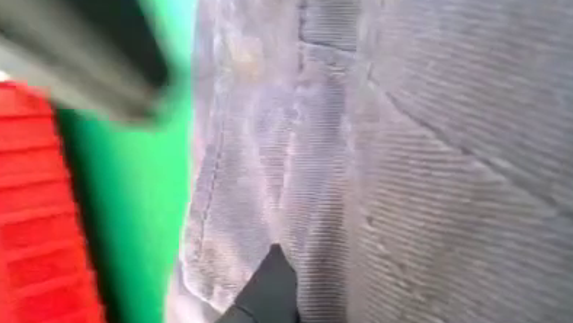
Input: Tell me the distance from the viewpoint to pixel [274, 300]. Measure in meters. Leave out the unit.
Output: 0.075
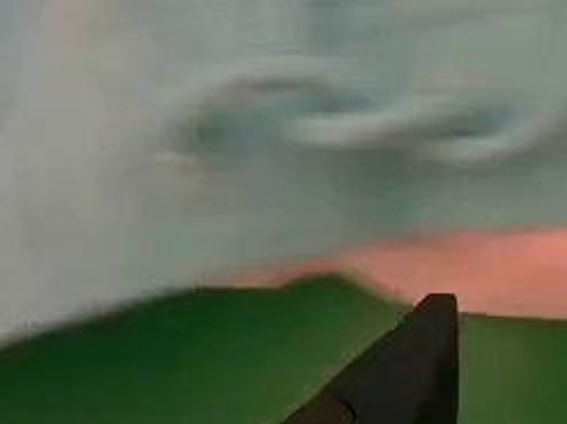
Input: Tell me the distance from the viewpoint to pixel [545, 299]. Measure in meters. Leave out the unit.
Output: 0.144
